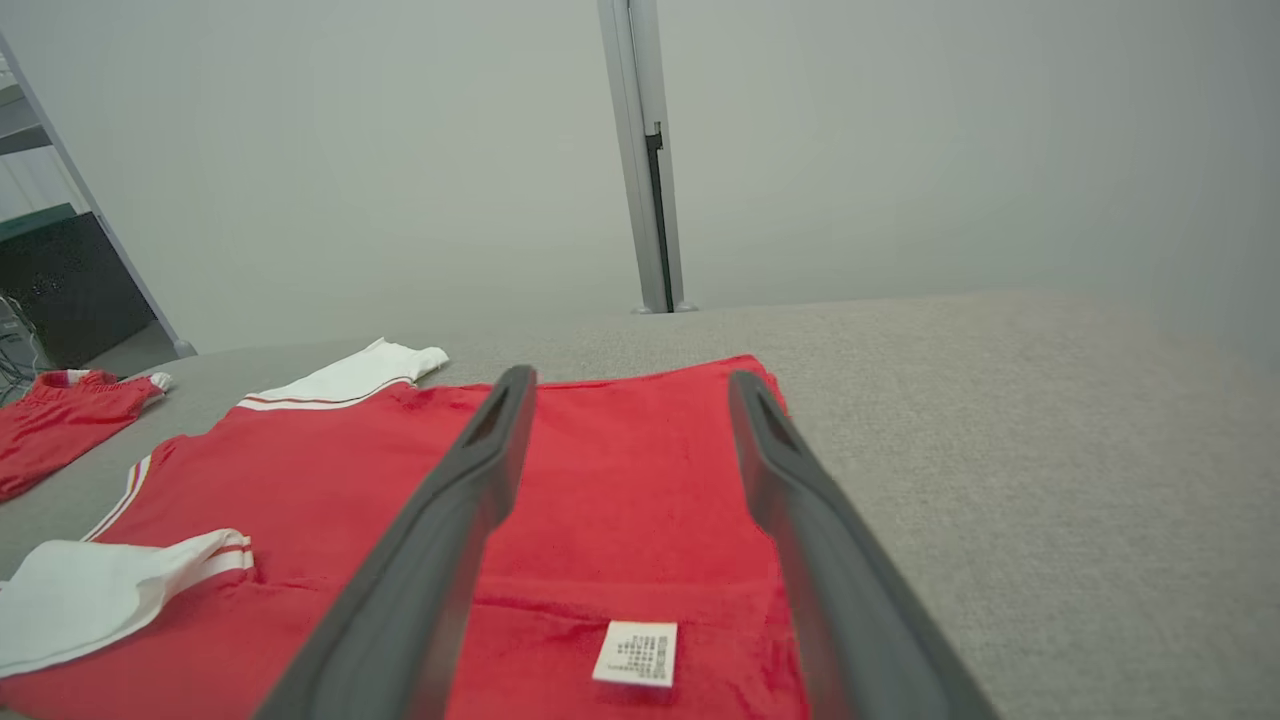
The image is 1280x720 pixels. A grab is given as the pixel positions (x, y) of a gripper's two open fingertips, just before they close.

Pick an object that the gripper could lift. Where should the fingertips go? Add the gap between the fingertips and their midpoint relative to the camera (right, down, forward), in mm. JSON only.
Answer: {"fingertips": [[575, 655], [709, 657]], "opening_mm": 49, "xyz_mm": [1, 108, 173]}

